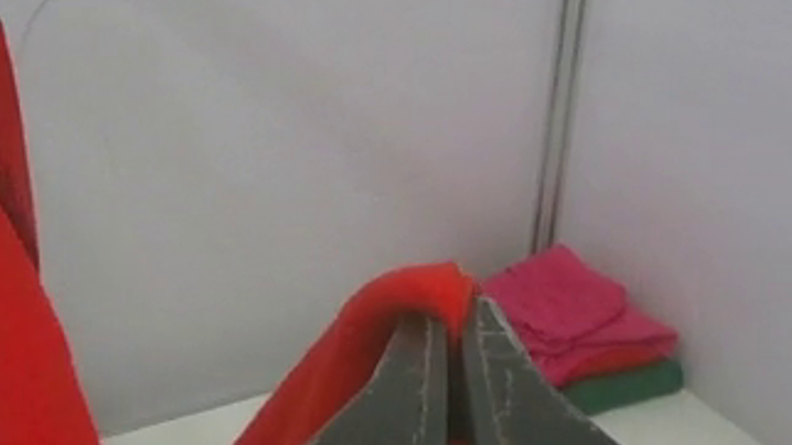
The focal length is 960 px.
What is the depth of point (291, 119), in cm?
100.8
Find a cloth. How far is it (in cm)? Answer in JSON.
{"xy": [576, 325], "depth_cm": 107.1}
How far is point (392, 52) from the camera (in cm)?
104.6
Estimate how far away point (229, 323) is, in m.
1.063
